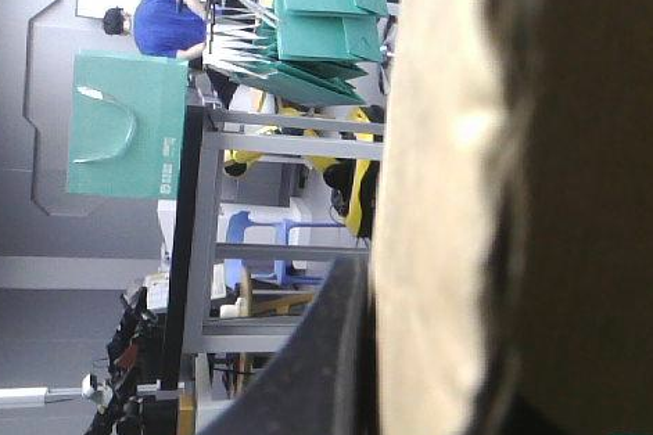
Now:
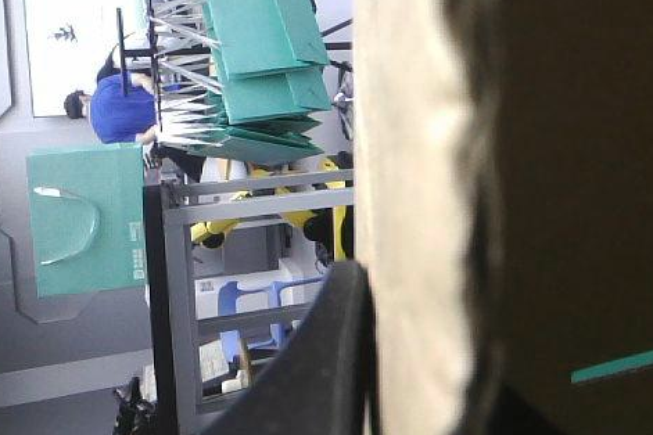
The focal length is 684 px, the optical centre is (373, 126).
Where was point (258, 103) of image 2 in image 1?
[310, 43]
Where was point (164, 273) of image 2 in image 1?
[193, 193]
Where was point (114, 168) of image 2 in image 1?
[159, 81]
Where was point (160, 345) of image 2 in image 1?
[178, 262]
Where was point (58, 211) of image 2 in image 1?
[98, 113]
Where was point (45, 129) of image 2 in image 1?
[85, 29]
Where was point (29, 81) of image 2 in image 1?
out of view
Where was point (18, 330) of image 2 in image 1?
[31, 218]
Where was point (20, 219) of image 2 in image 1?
[48, 112]
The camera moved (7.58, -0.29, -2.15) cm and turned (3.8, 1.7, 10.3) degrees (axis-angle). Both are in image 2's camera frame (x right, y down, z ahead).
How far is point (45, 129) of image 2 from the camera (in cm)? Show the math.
Same point in image 1: (85, 29)
Lens distortion: small
Corrected for the turn = (85, 29) rotated by (-3.8, -1.7, -10.3) degrees = (53, 129)
Parallax in x = 53 - 45 = 8 px, too small to triangulate
Estimated depth: about 582.8 cm
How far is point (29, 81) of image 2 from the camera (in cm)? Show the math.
Same point in image 1: out of view, so can't triangulate
Estimated depth: about 578.7 cm
